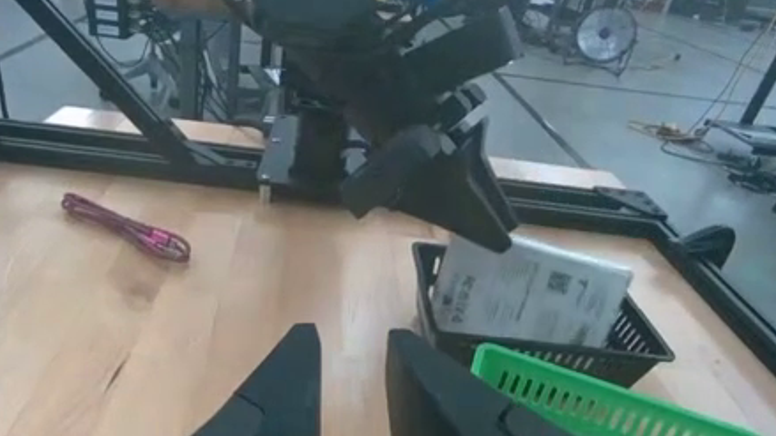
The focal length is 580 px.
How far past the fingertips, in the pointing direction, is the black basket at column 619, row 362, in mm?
221 mm.
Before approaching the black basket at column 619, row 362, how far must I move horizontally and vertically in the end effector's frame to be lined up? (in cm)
Right by 18.3 cm / down by 12.5 cm.
